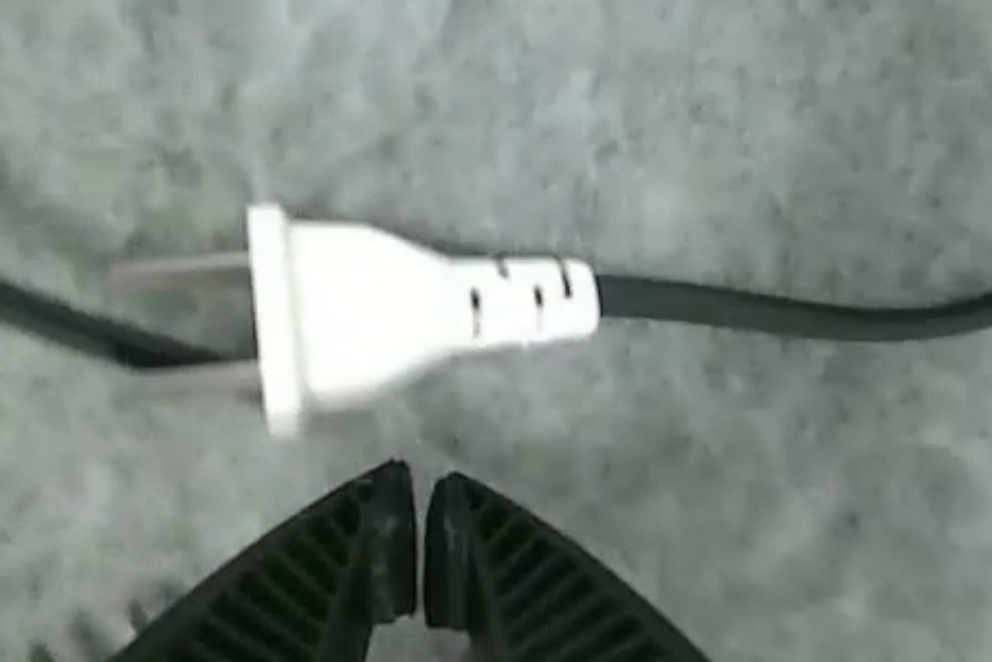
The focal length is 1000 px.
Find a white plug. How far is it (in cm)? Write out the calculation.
Pixel: (361, 306)
Endpoints: (257, 321), (596, 291)
Size in pixels = √((596 − 257)² + (321 − 291)²) = 340 px
Real size ≈ 4.8 cm
Depth = focal length × real size / size in pixels = 1000 × 4.8 / 340 = 14.1 cm
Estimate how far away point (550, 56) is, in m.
0.139
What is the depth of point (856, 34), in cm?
14.9
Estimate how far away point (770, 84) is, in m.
0.148
